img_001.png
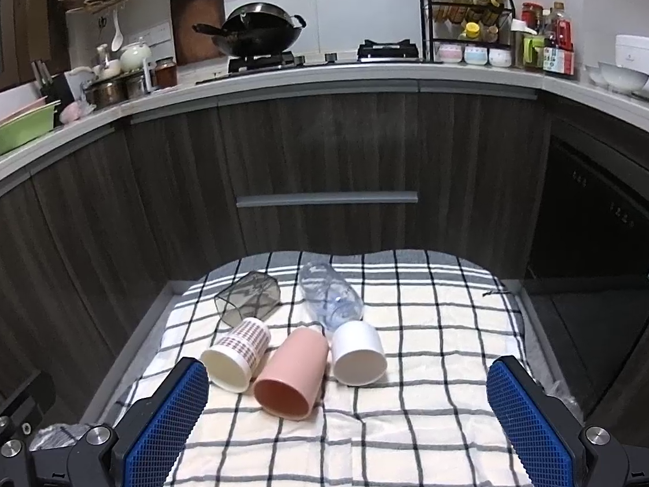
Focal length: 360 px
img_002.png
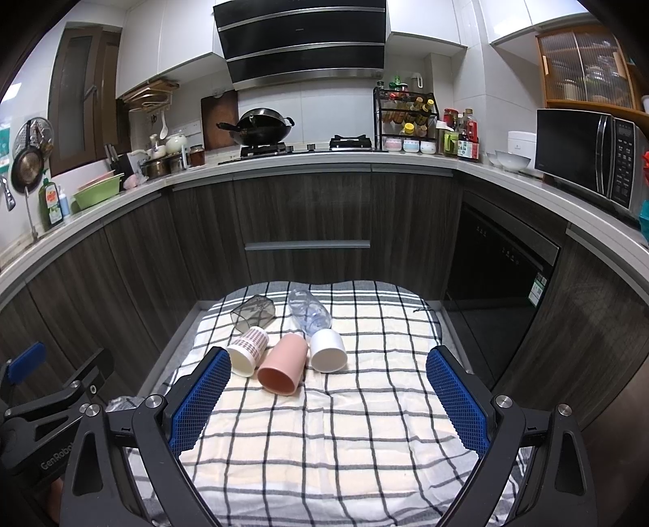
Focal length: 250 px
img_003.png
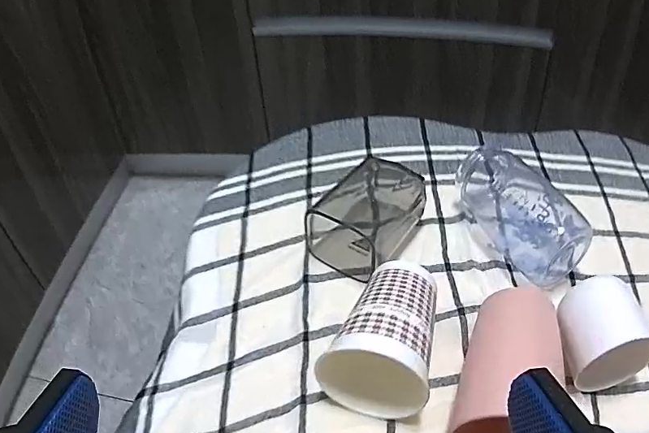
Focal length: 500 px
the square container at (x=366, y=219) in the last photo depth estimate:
38 cm
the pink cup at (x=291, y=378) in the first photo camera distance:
39 cm
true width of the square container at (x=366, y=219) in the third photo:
11 cm
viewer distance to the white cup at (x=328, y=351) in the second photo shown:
44 cm
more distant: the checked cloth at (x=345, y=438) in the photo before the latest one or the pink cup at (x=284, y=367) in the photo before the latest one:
The pink cup
